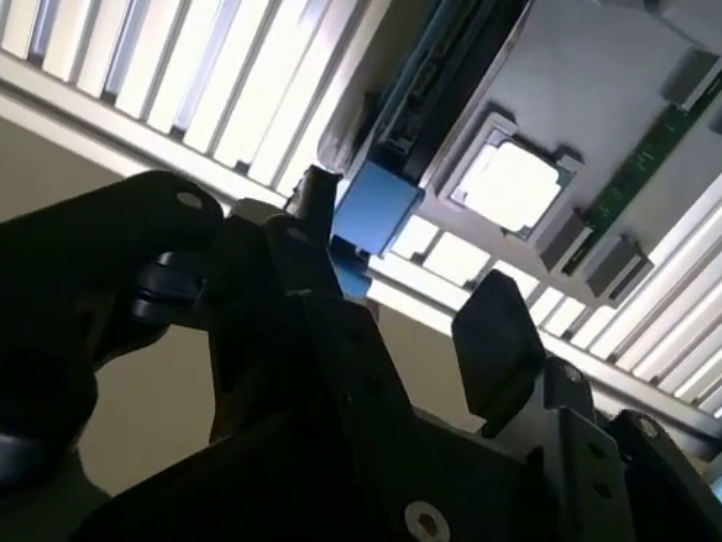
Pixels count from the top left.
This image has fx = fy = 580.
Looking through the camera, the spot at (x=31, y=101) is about 0.333 metres away.
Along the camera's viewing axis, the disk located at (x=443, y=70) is 0.158 metres out.
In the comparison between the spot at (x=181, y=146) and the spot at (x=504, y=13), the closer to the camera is the spot at (x=504, y=13).
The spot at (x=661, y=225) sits 0.331 metres from the camera.
